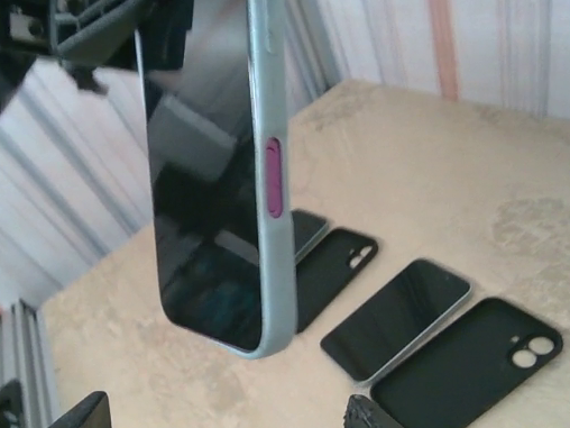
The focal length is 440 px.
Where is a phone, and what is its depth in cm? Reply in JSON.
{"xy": [388, 326], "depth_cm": 43.1}
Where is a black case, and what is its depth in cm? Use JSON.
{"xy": [463, 371], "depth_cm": 37.3}
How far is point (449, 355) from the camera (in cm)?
38.7
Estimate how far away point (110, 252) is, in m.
0.872
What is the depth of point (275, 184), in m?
0.120
